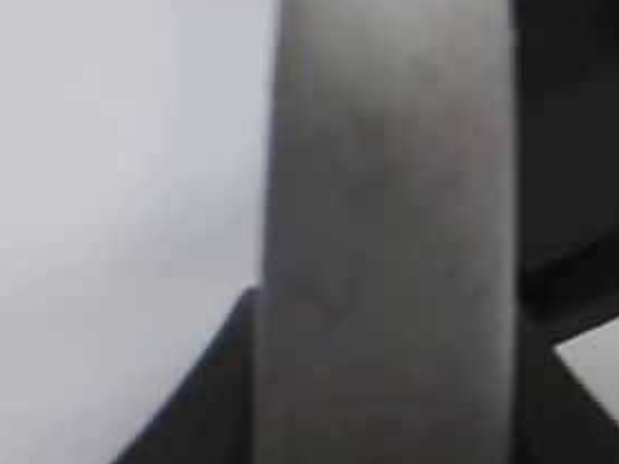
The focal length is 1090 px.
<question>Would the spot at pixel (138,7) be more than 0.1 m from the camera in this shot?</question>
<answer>Yes.</answer>
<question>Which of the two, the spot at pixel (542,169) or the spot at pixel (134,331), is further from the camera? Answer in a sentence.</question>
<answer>The spot at pixel (134,331) is farther.</answer>
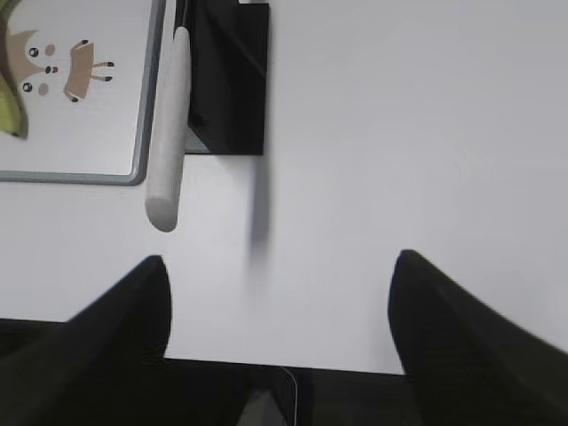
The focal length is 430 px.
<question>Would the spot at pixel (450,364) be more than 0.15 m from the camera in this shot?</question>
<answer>No.</answer>
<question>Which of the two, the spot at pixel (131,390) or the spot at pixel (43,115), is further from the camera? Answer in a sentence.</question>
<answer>The spot at pixel (43,115) is farther.</answer>
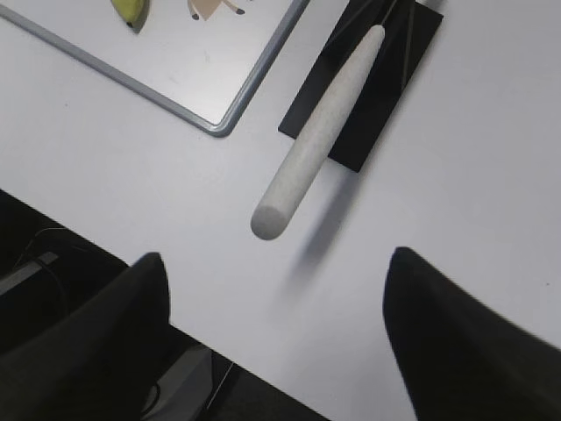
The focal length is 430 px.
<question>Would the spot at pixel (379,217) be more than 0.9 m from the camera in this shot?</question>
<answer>No.</answer>
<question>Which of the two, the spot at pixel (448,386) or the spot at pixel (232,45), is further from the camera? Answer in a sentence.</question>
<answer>The spot at pixel (232,45) is farther.</answer>
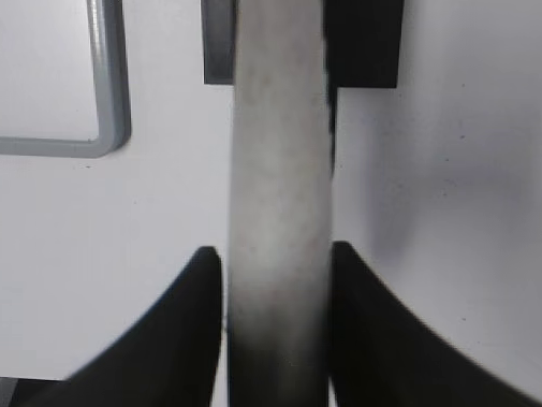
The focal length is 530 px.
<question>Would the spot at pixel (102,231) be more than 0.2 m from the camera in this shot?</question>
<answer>Yes.</answer>
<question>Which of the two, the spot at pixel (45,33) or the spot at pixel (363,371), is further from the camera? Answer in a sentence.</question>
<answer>The spot at pixel (45,33) is farther.</answer>
